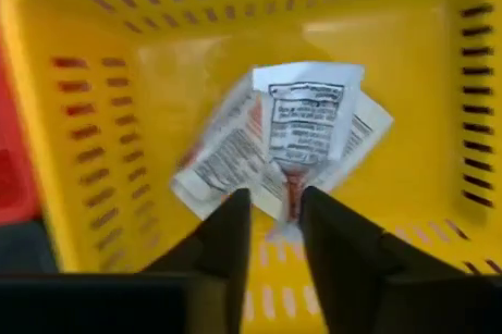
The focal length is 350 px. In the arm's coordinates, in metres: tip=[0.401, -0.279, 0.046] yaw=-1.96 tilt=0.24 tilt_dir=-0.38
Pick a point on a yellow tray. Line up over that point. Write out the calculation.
Yellow tray: at (137, 28)
Spot straight below the gripper: (267, 182)
Gap right in the picture ≈ -0.047 m
Gap up in the picture ≈ 0.055 m
Picture right, in the arm's axes = (cos(yaw), sin(yaw)) = (cos(-1.96), sin(-1.96)) = (-0.379, -0.925)
Picture up, in the arm's axes = (-sin(yaw), cos(yaw)) = (0.925, -0.379)
Move = gap right * picture right + gap up * picture up = -0.047 * (-0.379, -0.925) + 0.055 * (0.925, -0.379) = (0.069, 0.023) m
Goal = tip + move = (0.401, -0.279) + (0.069, 0.023) = (0.470, -0.256) m
Distance to move = sqrt(0.069^2 + 0.023^2) = 0.073 m
Already lined up (within 0.02 m)? 0.073 >= 0.02, so no
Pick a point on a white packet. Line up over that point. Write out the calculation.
White packet: at (309, 89)
Spot straight below the gripper: (267, 182)
Gap right in the picture ≈ 0.012 m
Gap up in the picture ≈ 0.033 m
Picture right, in the arm's axes = (cos(yaw), sin(yaw)) = (cos(-1.96), sin(-1.96)) = (-0.379, -0.925)
Picture up, in the arm's axes = (-sin(yaw), cos(yaw)) = (0.925, -0.379)
Move = gap right * picture right + gap up * picture up = 0.012 * (-0.379, -0.925) + 0.033 * (0.925, -0.379) = (0.026, -0.024) m
Goal = tip + move = (0.401, -0.279) + (0.026, -0.024) = (0.427, -0.303) m
Distance to move = sqrt(0.026^2 + (-0.024)^2) = 0.035 m
Already lined up (within 0.02 m)? 0.035 >= 0.02, so no
